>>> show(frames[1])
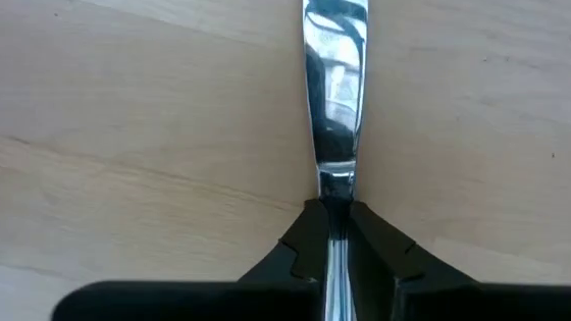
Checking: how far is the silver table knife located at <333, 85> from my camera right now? approximately 8.8 centimetres
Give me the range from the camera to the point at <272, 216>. approximately 10.1 centimetres
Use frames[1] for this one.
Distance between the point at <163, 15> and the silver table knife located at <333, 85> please approximately 5.0 centimetres
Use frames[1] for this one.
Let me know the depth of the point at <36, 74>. approximately 9.7 centimetres
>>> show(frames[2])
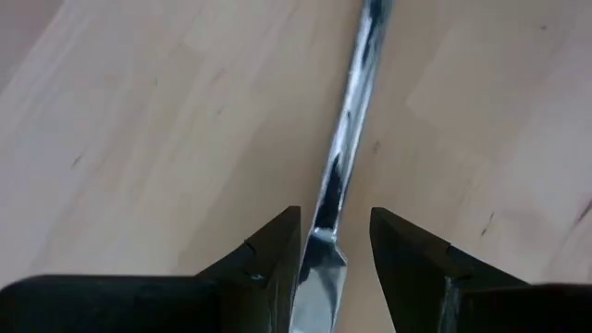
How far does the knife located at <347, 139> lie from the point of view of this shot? approximately 12.4 centimetres
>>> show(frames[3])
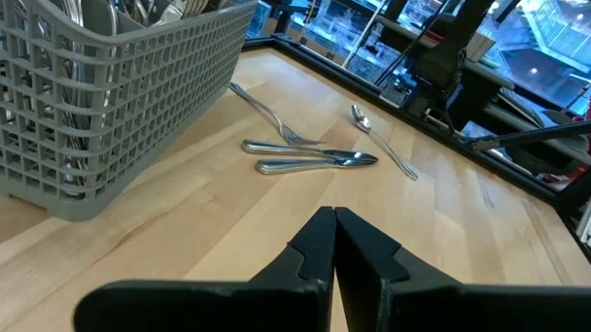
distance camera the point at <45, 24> approximately 14.3 centimetres
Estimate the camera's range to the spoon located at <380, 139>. approximately 55.2 centimetres
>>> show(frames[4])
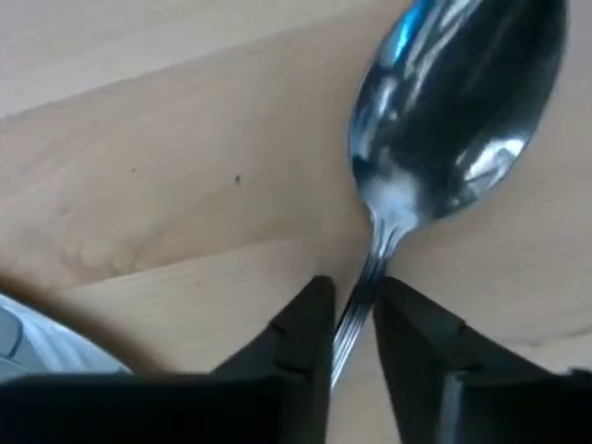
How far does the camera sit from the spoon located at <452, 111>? approximately 9.0 centimetres
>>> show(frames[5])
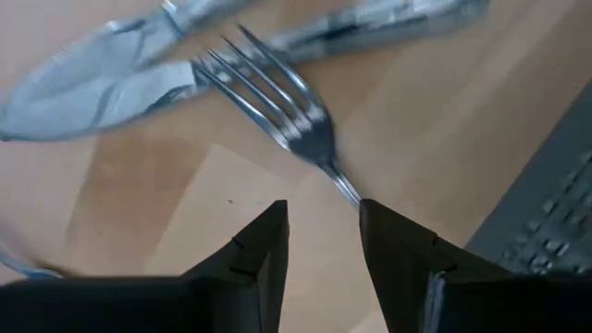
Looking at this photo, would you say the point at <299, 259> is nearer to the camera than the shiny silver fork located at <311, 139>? no
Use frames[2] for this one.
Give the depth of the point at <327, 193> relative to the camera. approximately 12.3 centimetres
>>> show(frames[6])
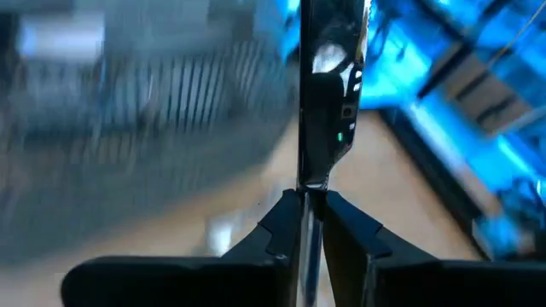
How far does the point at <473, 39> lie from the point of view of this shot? approximately 158.4 centimetres
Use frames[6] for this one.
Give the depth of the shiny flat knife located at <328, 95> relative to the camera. approximately 8.5 centimetres
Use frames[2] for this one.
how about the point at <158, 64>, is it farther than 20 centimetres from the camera no
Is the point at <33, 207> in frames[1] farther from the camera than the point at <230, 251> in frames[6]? yes
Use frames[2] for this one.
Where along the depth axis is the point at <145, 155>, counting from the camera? approximately 12.0 centimetres
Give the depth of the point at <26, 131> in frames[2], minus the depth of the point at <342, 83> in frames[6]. 3.3 centimetres
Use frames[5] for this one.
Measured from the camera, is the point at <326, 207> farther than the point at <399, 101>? yes
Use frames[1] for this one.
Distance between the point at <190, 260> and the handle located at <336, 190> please approximately 5.2 centimetres
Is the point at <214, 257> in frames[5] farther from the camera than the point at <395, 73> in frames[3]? no
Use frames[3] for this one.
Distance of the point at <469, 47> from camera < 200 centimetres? yes
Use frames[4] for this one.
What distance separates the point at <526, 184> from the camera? approximately 9.7 centimetres
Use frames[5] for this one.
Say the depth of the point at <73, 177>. approximately 15.8 centimetres
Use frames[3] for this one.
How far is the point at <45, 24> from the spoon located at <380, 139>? approximately 48.7 centimetres
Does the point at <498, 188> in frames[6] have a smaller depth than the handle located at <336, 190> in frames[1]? no
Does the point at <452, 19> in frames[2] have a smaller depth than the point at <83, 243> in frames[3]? yes
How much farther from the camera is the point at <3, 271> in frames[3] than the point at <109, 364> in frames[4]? 4.9 centimetres
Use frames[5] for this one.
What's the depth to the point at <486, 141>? approximately 14.4 centimetres
